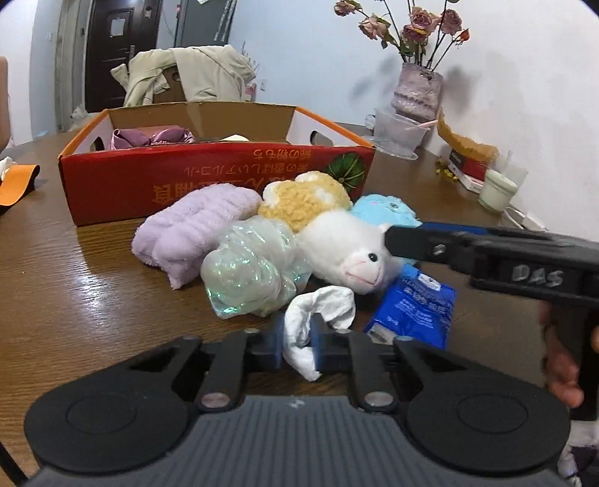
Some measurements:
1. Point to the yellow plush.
(303,199)
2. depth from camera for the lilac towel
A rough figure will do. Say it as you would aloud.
Seven inches.
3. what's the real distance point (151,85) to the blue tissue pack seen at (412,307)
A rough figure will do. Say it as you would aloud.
Forty-five inches.
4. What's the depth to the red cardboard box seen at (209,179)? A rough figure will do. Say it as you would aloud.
Nine inches.
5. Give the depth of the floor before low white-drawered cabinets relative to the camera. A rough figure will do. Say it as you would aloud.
Not in frame.
